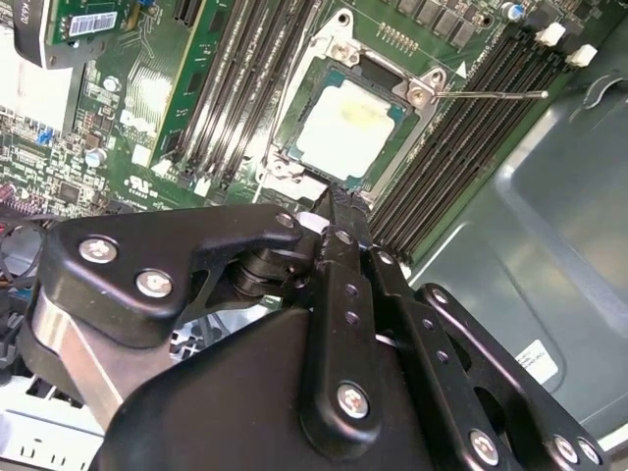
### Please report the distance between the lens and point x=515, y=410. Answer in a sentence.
The distance between the lens and point x=515, y=410 is 91 mm.

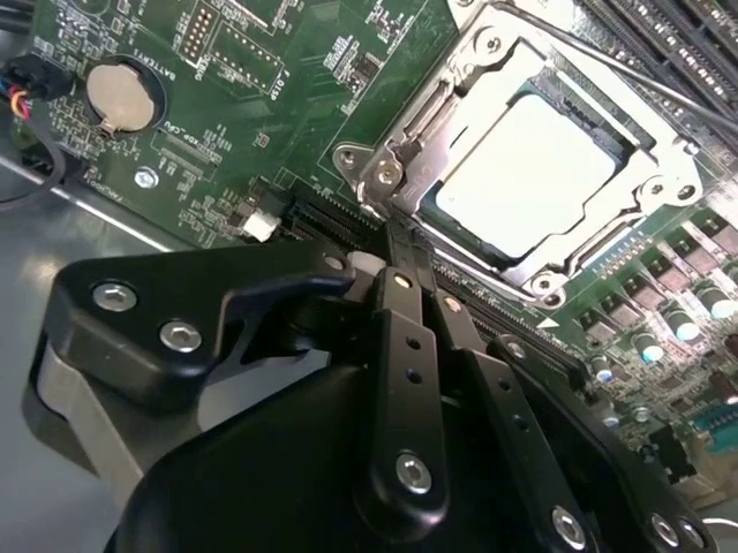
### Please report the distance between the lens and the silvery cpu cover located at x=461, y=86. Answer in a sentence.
The distance between the lens and the silvery cpu cover located at x=461, y=86 is 127 mm.

